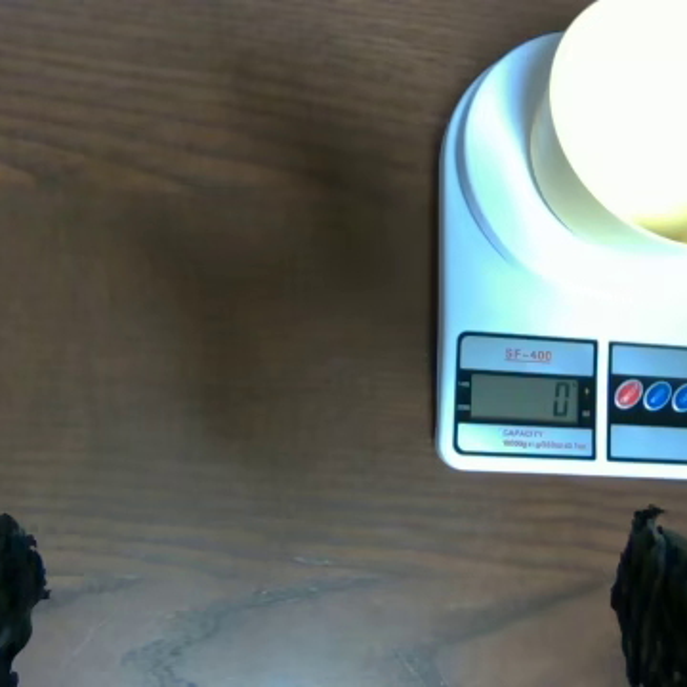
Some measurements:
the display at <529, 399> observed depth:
28 centimeters
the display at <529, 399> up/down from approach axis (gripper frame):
8 centimeters down
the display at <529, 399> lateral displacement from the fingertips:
9 centimeters to the right
